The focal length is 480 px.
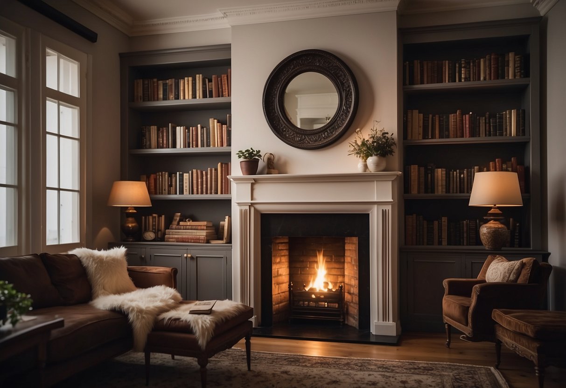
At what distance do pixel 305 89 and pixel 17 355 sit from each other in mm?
3295

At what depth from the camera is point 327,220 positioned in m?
4.54

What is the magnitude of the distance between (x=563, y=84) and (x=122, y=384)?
410 centimetres

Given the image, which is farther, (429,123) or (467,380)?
(429,123)

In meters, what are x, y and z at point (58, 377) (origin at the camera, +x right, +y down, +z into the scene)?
(-1.22, 1.00, 2.62)

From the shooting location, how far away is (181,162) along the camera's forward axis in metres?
5.49

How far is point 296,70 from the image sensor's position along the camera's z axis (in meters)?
4.66

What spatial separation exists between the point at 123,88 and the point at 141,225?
152cm

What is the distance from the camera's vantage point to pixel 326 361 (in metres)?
3.65

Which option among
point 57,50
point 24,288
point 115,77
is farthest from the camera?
point 115,77

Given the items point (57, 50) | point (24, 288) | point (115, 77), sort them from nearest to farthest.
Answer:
point (24, 288) < point (57, 50) < point (115, 77)

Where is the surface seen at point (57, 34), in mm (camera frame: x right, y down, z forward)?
(-1982, -1398, 4223)

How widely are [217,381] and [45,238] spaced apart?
6.52 feet

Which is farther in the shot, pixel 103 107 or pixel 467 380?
pixel 103 107

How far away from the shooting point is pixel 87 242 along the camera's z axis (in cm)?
466

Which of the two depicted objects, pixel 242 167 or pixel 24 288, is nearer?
pixel 24 288

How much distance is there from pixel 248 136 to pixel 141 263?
1.71 metres

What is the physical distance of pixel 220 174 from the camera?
505cm

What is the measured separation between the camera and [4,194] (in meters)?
3.72

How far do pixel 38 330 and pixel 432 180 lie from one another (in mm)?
3667

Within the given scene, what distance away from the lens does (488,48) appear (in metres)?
4.79

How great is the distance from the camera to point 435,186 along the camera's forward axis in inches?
185

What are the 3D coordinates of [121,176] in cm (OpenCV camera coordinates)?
(-177, -20, 525)
